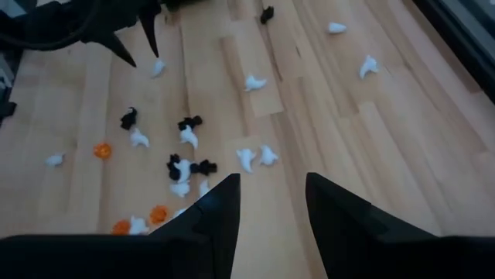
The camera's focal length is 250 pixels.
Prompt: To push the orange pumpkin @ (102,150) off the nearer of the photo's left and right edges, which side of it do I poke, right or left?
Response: Right.

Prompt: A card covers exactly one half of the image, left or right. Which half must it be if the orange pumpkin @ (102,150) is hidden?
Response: Left.

